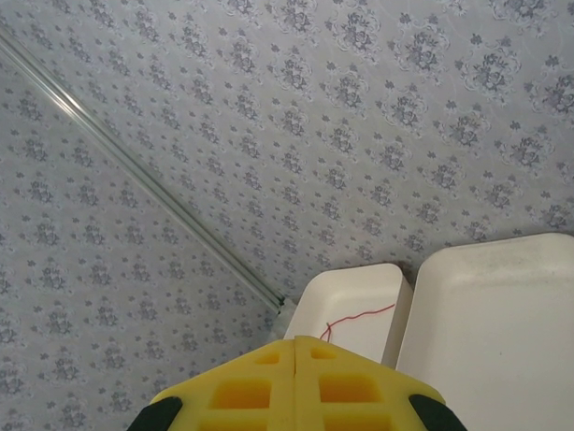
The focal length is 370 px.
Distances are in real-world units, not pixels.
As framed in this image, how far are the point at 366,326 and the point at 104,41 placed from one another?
73.8 cm

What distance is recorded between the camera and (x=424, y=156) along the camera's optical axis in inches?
22.16

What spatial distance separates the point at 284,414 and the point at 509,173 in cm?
58.0

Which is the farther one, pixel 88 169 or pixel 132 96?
pixel 88 169

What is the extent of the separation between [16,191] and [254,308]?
62.3cm

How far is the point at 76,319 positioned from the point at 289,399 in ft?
2.60

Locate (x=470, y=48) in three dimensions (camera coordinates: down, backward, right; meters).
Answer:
(-0.201, -0.435, 0.221)

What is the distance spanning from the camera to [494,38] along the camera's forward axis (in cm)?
41.9

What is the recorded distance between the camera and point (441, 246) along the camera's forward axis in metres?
0.69

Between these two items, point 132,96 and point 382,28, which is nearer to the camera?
point 382,28

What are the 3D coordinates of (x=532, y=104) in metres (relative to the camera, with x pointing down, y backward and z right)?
(-0.139, -0.451, 0.307)

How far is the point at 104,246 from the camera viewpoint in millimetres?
784

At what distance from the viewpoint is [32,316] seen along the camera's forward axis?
66.8 centimetres

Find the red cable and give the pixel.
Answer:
(362, 315)

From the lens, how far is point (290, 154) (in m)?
0.67

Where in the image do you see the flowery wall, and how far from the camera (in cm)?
(270, 115), 62.4 cm

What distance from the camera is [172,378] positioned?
2.689 feet

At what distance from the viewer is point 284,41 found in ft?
1.71

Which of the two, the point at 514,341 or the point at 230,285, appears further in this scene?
the point at 230,285
